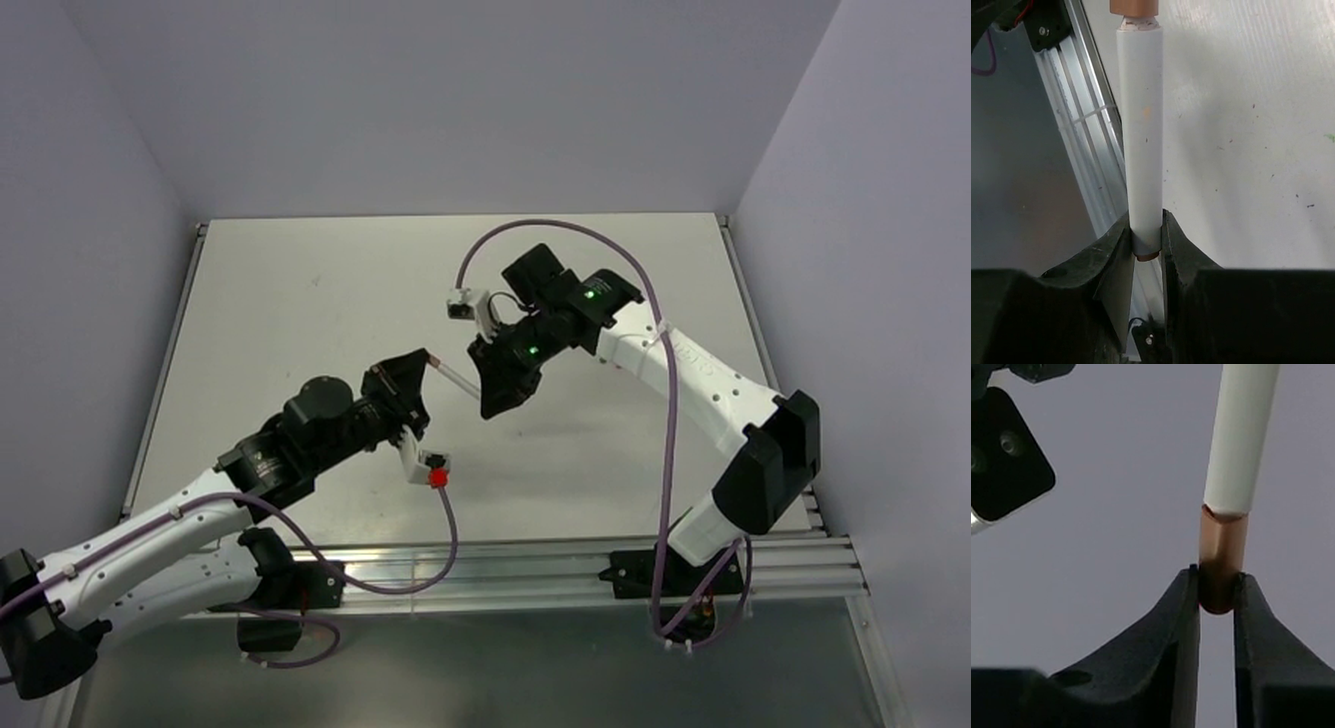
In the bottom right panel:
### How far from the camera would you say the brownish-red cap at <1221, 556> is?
Approximately 13.5 centimeters.

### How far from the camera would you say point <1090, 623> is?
Approximately 68.0 centimeters.

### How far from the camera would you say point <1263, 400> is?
Approximately 11.2 centimeters.

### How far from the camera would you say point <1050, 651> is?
Approximately 68.1 centimeters.

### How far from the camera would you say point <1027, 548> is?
Approximately 68.0 centimeters.

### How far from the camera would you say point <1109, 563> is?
Approximately 67.6 centimeters.

